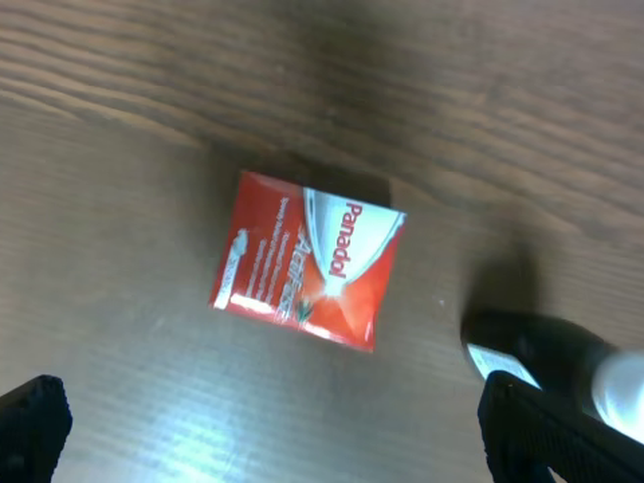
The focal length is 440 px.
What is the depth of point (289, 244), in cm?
21.4
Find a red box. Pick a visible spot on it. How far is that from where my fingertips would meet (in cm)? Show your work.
Where the fingertips would meet: at (259, 396), depth ≈ 9.5 cm
Red box: at (311, 239), depth ≈ 21.5 cm
Ahead = object depth - fingertip depth = 21.5 - 9.5 = 12.0 cm
Right of the fingertips ≈ 2.5 cm
Down from the fingertips ≈ -3.5 cm
Total distance = √(ahead² + right² + down²) = √(12.0² + 2.5² + (-3.5)²) = 12.7 cm
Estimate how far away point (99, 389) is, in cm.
24.1
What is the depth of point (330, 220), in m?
0.21
